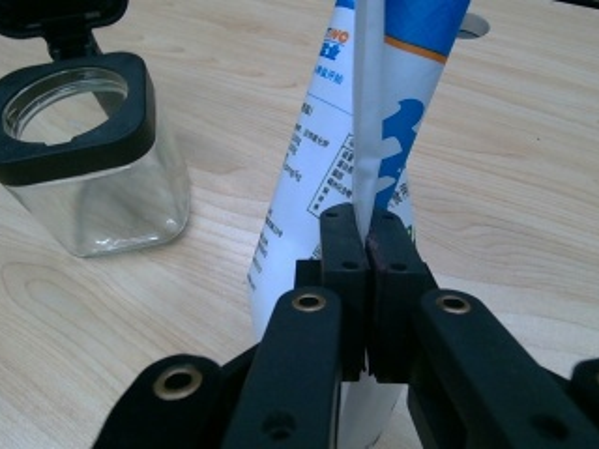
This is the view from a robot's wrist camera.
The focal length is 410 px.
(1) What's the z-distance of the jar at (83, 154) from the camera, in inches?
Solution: About 7.0 in.
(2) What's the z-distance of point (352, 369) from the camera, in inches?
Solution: About 3.2 in.
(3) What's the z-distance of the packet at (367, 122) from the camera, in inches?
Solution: About 3.6 in.
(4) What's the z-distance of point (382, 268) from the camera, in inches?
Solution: About 3.1 in.
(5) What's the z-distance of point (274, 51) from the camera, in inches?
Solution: About 14.1 in.
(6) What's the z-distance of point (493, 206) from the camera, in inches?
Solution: About 9.5 in.
